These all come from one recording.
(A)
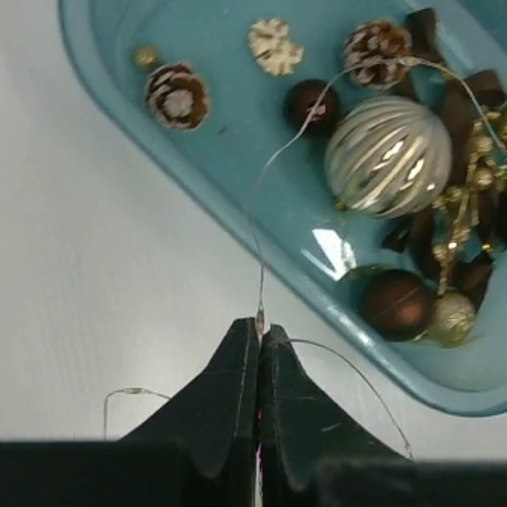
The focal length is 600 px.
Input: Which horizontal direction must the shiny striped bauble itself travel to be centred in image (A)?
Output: Left.
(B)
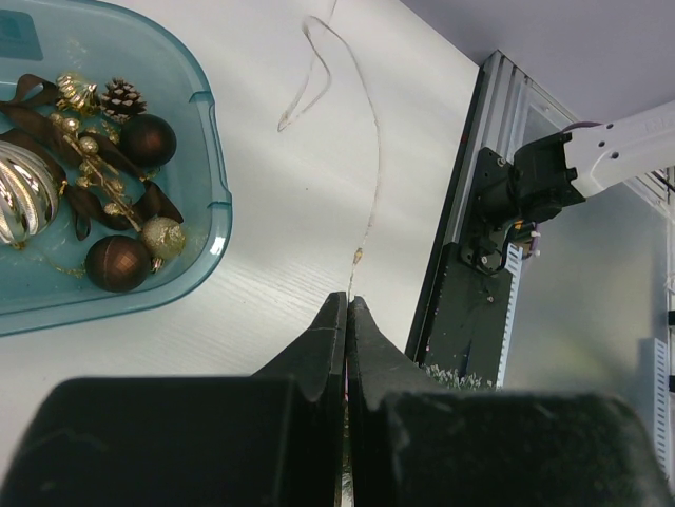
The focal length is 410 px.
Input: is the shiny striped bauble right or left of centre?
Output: Left.
